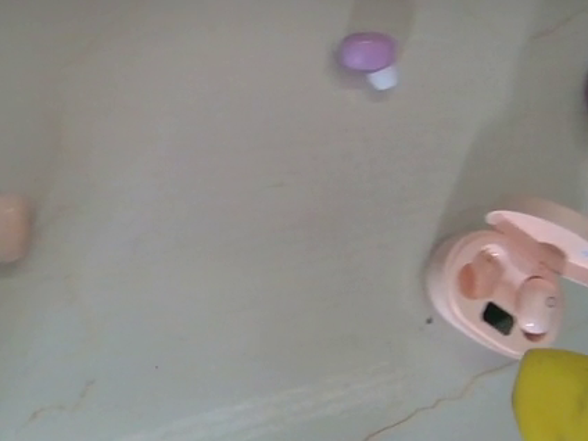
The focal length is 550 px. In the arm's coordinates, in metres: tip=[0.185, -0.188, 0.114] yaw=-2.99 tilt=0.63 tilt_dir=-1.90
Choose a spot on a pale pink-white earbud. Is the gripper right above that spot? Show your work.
Pale pink-white earbud: at (3, 215)
Spot straight below the gripper: (148, 307)
Offset right in the picture ≈ -0.047 m
Offset up in the picture ≈ 0.032 m
Picture right, in the arm's axes = (cos(yaw), sin(yaw)) = (cos(-2.99), sin(-2.99)) = (-0.989, -0.151)
Picture up, in the arm's axes = (-sin(yaw), cos(yaw)) = (0.151, -0.989)
Move = offset right × picture right + offset up × picture up = -0.047 × (-0.989, -0.151) + 0.032 × (0.151, -0.989) = (0.051, -0.025) m
Goal = tip + move = (0.185, -0.188) + (0.051, -0.025) = (0.236, -0.213) m
Length of the move = √(0.051² + (-0.025)²) = 0.057 m
Lined up (within 0.02 m)? 0.057 ≥ 0.02, so no
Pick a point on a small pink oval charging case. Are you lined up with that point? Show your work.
Small pink oval charging case: at (494, 280)
Spot straight below the gripper: (148, 307)
Offset right in the picture ≈ 0.131 m
Offset up in the picture ≈ 0.005 m
Picture right, in the arm's axes = (cos(yaw), sin(yaw)) = (cos(-2.99), sin(-2.99)) = (-0.989, -0.151)
Picture up, in the arm's axes = (-sin(yaw), cos(yaw)) = (0.151, -0.989)
Move = offset right × picture right + offset up × picture up = 0.131 × (-0.989, -0.151) + 0.005 × (0.151, -0.989) = (-0.129, -0.025) m
Goal = tip + move = (0.185, -0.188) + (-0.129, -0.025) = (0.056, -0.213) m
Length of the move = √((-0.129)² + (-0.025)²) = 0.131 m
Lined up (within 0.02 m)? 0.131 ≥ 0.02, so no
